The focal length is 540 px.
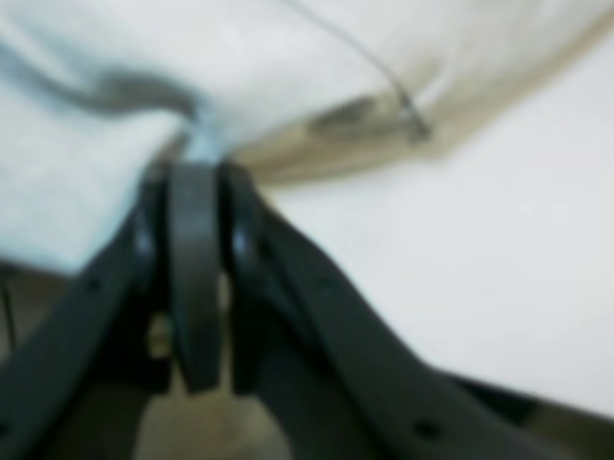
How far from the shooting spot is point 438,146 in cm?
11.1

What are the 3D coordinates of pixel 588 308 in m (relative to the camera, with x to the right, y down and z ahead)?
(0.059, 0.017, 0.127)

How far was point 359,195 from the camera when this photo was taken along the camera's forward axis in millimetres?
113

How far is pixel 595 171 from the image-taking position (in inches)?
4.52

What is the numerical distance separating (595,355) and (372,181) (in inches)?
2.57

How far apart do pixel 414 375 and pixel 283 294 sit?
0.084 feet

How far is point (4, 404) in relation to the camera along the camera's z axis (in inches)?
2.20

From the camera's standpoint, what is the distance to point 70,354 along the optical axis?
0.215 feet

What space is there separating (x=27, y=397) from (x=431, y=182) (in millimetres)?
84

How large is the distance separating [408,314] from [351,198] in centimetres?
3.0

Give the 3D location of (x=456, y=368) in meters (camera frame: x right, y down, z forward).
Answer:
(0.033, 0.032, 0.130)

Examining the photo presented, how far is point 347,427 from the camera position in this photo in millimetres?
67

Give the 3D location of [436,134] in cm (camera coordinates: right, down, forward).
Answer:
(2.4, -1.8, 11.0)

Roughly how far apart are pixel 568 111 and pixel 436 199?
0.090 ft

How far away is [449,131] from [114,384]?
0.252 ft

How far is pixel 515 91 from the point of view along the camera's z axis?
0.109 metres

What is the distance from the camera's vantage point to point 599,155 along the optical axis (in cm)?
11.4

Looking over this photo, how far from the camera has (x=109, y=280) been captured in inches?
3.23
